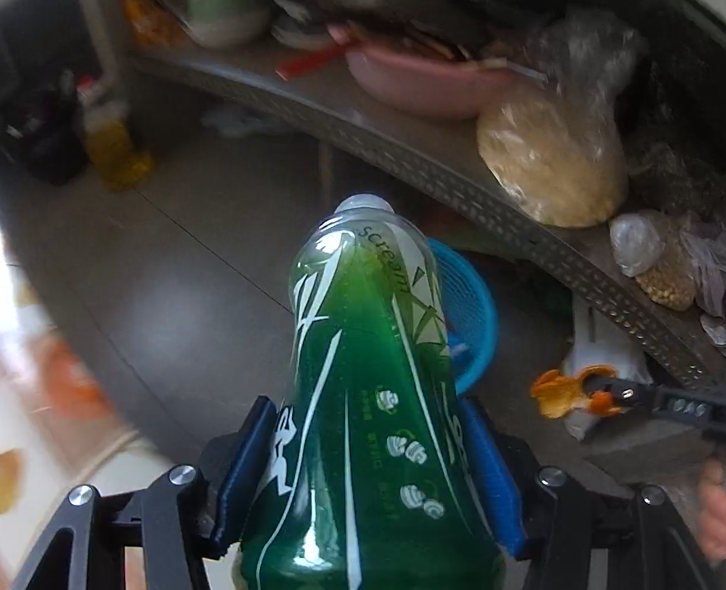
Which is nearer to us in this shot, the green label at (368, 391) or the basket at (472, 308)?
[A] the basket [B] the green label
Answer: B
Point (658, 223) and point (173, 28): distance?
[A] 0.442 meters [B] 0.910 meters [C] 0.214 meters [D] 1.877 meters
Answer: B
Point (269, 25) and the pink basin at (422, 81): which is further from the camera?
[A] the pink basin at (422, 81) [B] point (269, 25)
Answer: B
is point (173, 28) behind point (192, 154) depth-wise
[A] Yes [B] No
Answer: B
